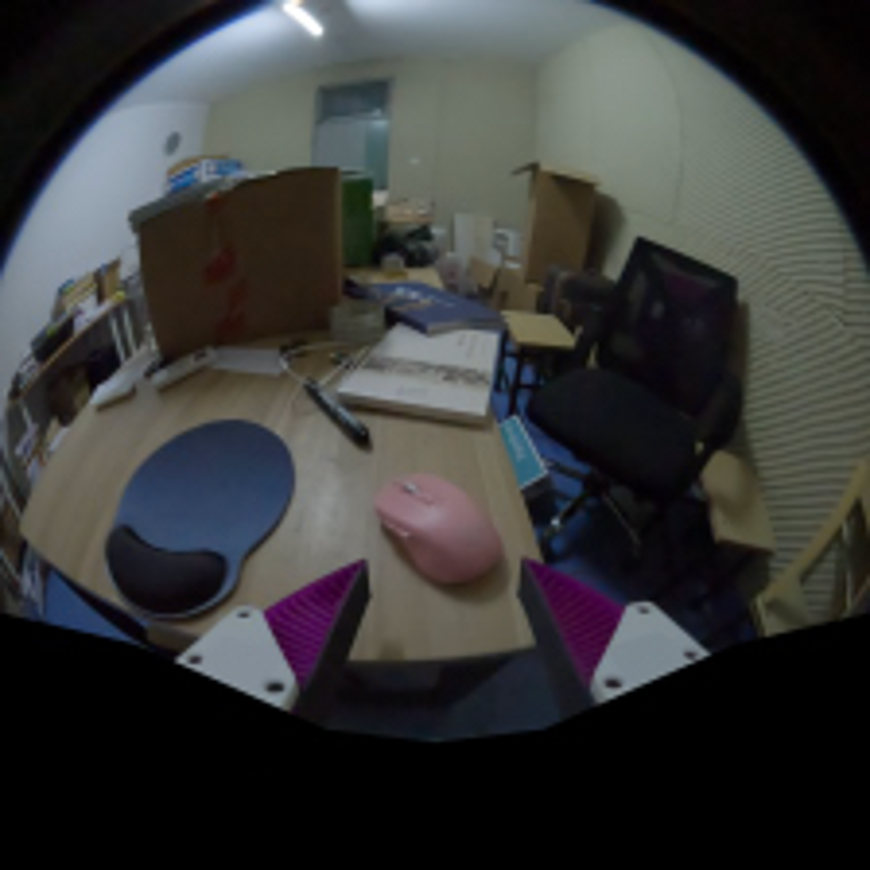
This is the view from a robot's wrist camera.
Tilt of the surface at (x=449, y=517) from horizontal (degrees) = 2
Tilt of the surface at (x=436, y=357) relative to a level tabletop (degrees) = 2
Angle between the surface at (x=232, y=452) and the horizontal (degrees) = 0
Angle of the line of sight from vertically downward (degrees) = 50
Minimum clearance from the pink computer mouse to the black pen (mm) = 78
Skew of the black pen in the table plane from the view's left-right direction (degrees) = 47
